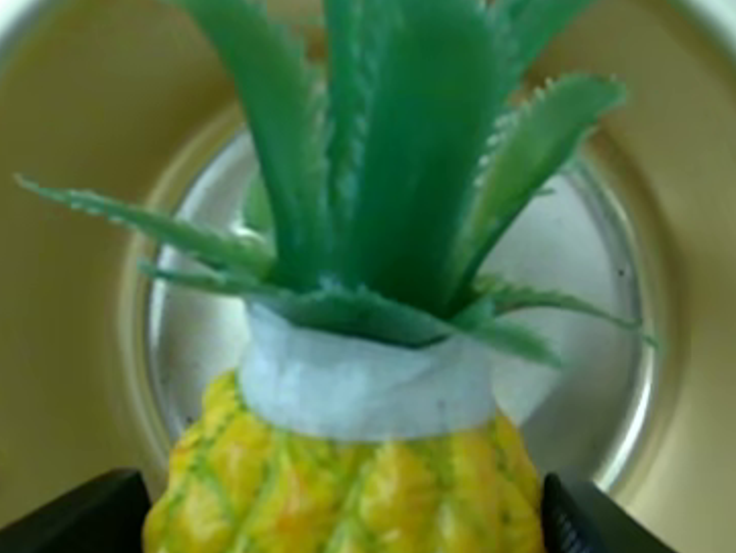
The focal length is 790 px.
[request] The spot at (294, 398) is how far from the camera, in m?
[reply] 0.095 m, roughly.
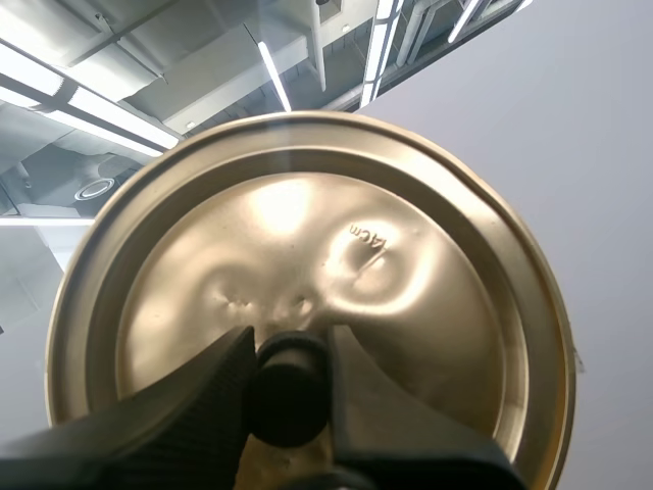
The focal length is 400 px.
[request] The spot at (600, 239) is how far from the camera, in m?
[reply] 0.385 m, roughly.
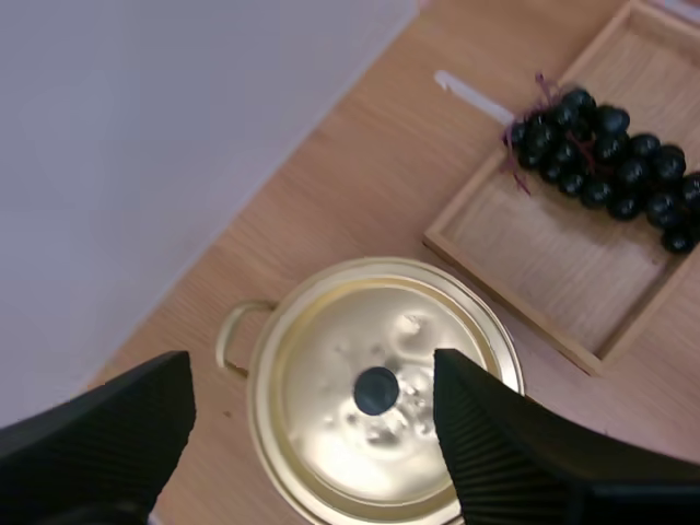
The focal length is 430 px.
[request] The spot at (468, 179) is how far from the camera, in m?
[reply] 0.357 m, roughly.
